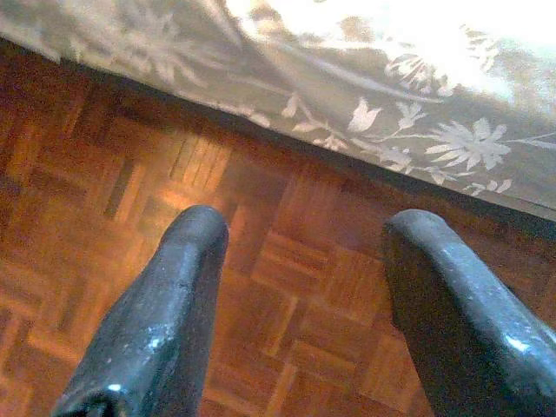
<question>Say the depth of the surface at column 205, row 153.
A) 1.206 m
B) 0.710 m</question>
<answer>B)</answer>
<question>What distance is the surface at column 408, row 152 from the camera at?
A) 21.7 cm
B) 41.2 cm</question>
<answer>B)</answer>
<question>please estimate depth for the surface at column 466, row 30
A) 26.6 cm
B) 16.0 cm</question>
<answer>A)</answer>
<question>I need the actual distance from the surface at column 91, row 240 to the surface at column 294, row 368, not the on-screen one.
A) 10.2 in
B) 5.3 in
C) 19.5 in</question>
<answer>C)</answer>
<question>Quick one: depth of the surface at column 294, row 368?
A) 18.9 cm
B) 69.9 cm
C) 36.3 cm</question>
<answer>B)</answer>
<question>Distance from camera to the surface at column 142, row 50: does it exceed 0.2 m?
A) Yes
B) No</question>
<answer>A)</answer>
